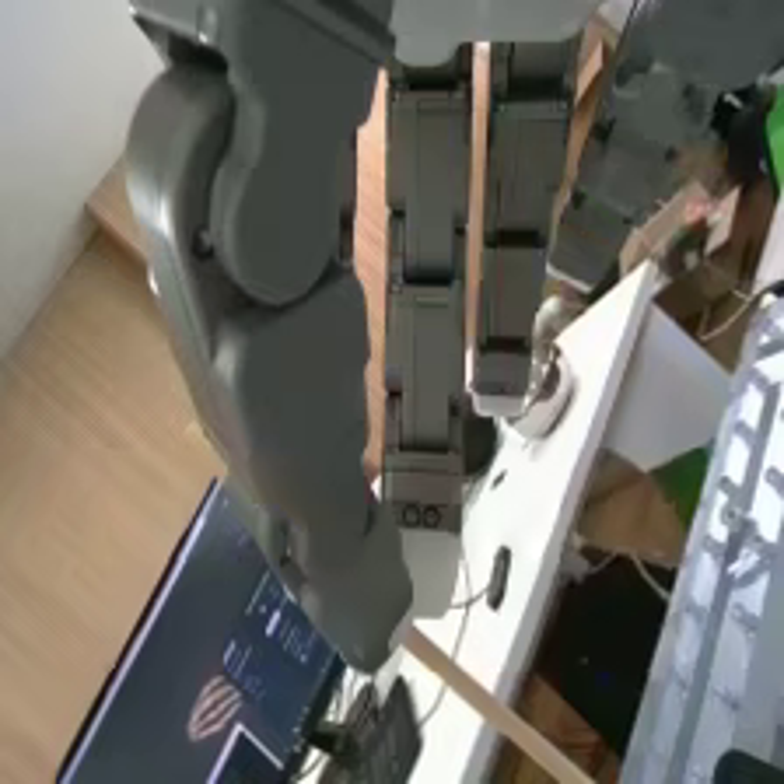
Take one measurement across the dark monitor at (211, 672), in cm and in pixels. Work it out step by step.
True span ≈ 33.0 cm
Edge pixels: (133, 631), (313, 726)
Span in the image = √((313 - 133)² + (726 - 631)²) = 204 px
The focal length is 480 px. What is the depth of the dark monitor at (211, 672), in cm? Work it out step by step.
Distance from the camera = focal length × true span / span in the image = 480 × 33.0 / 204 = 77.6 cm
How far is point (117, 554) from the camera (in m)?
2.377
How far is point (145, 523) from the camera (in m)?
2.429
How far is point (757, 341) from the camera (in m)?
0.260
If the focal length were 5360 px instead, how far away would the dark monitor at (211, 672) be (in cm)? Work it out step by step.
Distance from the camera = focal length × true span / span in the image = 5360 × 33.0 / 204 = 867.1 cm
